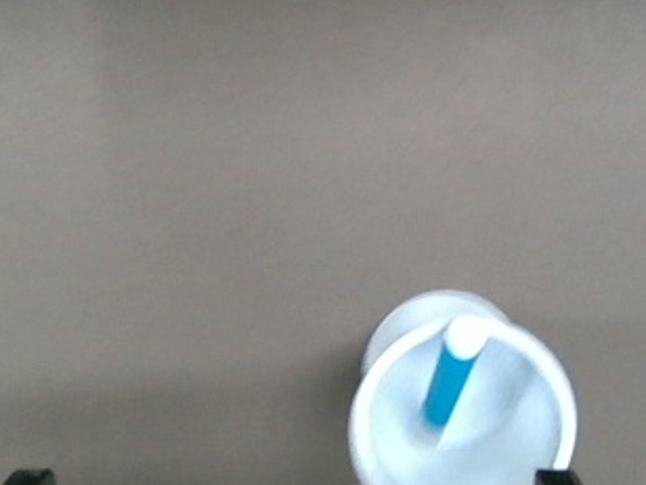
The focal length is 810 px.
Along the camera's viewing axis, the cup @ (464, 446) is 16 inches out.
The camera is separated from the spot at pixel (252, 271) by 17 inches.
Along the camera's viewing axis, the spot at pixel (128, 211) is 17 inches out.
Along the camera's viewing axis, the spot at pixel (53, 76) is 16 inches out.
The spot at pixel (644, 456) lies at roughly 17 inches from the camera.
The real-world distance between the cup @ (464, 446) and the spot at pixel (644, 456) is approximately 4 inches.
